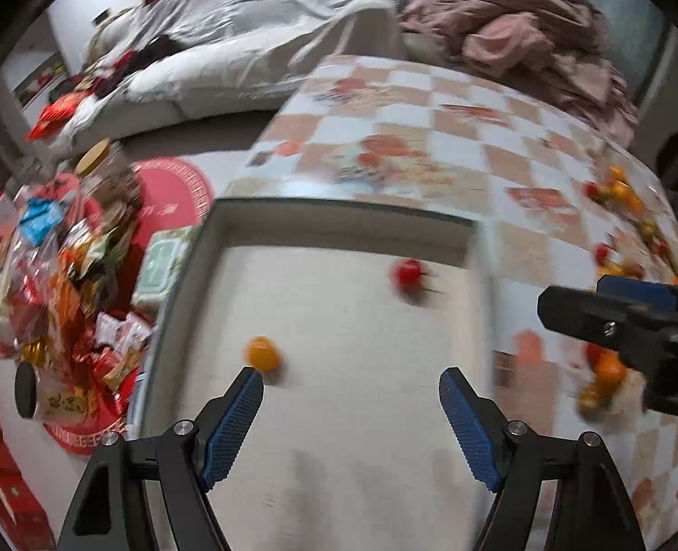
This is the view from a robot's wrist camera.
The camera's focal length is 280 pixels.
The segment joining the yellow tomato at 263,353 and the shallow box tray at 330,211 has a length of 112 mm.
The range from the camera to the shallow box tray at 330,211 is 206 mm.
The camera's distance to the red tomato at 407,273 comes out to 189 mm.
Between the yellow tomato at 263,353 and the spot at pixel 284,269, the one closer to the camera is the yellow tomato at 263,353.
